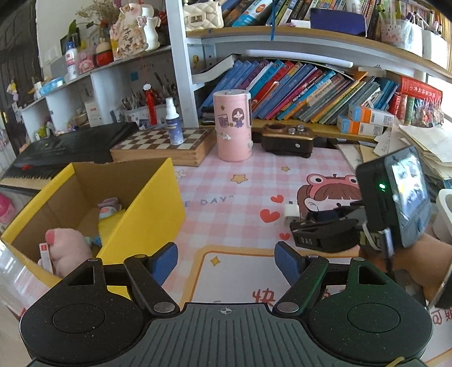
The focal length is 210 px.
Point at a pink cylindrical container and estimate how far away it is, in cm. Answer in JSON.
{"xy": [233, 124], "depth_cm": 43.8}
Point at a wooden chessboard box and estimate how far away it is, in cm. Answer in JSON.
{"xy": [163, 147], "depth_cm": 49.3}
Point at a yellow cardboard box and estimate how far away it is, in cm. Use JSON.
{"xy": [147, 209], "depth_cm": 23.4}
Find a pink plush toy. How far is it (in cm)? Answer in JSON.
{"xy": [69, 248], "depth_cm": 22.2}
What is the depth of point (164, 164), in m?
0.273
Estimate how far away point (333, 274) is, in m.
0.082
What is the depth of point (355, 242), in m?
0.186
